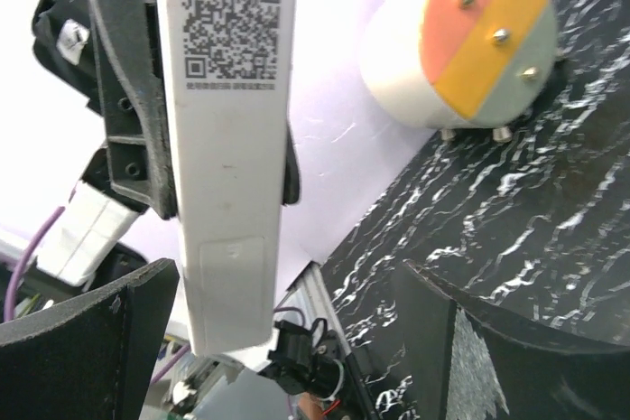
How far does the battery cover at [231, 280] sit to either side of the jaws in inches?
0.7 inches left
